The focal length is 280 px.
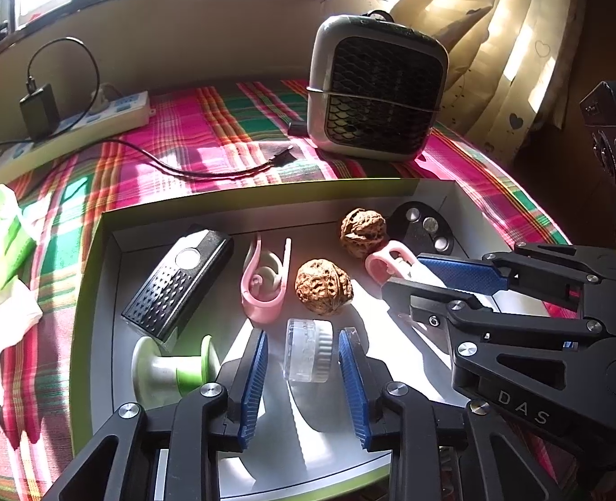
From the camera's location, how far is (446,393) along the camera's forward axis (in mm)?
118

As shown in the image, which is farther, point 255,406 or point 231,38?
point 231,38

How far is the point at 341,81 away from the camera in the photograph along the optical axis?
0.618 feet

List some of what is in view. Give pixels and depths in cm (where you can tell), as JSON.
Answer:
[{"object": "grey fan heater", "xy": [377, 89], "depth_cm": 19.2}, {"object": "power strip", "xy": [77, 129]}, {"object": "pink clip", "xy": [386, 261], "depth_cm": 14.5}, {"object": "shallow grey box", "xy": [95, 283], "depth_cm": 10.6}, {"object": "pink plaid cloth", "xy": [221, 120], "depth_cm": 28.0}, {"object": "black oval holder", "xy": [425, 227], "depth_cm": 16.1}]

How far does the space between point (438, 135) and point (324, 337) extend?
14.17 inches

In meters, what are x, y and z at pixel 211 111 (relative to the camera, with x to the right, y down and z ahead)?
(-0.117, -0.171, 0.296)

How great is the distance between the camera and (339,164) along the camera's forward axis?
231mm

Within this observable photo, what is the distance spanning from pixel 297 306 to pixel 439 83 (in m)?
0.21

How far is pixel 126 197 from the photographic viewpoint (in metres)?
0.18

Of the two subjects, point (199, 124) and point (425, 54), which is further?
point (199, 124)

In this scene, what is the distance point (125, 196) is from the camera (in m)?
0.18

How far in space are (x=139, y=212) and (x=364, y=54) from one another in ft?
0.63

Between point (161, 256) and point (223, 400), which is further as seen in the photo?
point (161, 256)

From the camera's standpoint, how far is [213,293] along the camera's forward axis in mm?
139

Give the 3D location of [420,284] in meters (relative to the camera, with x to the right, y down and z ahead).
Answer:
(0.054, 0.016, 0.125)

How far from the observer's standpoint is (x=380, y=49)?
16.8 cm

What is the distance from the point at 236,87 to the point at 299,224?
32.5cm

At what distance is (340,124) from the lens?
217 mm
